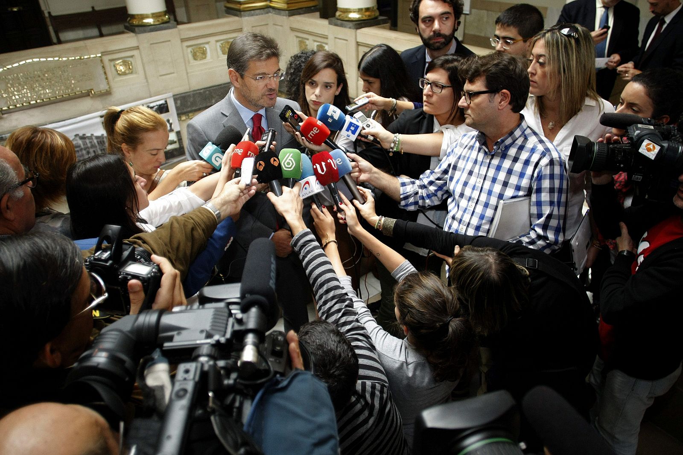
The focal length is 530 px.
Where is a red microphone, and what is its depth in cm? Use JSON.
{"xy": [328, 175], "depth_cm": 164.8}
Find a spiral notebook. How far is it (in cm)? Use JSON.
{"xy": [512, 218], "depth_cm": 159.1}
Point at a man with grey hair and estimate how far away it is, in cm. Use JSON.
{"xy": [257, 116], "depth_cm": 193.2}
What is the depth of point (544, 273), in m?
1.381
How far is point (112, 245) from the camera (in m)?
1.139
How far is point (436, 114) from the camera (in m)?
1.893
